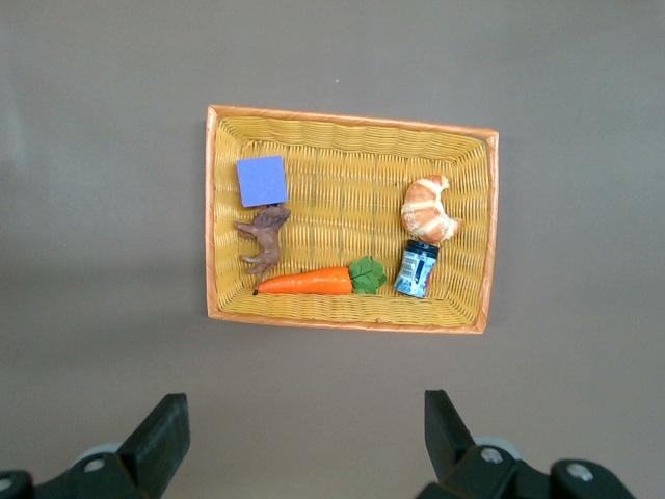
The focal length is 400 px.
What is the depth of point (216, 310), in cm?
53.9
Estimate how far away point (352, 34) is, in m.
0.581
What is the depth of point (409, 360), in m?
0.624
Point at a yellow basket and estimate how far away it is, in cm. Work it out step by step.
Location: (351, 166)
Edges: (206, 212), (495, 230)
Size in pixels = sqrt((495 - 206)**2 + (230 - 212)**2) = 290 px
Actual size ~ 39.2 cm
Distance = focal length * actual size / size in pixels = 400 * 39.2 / 290 = 54.1 cm
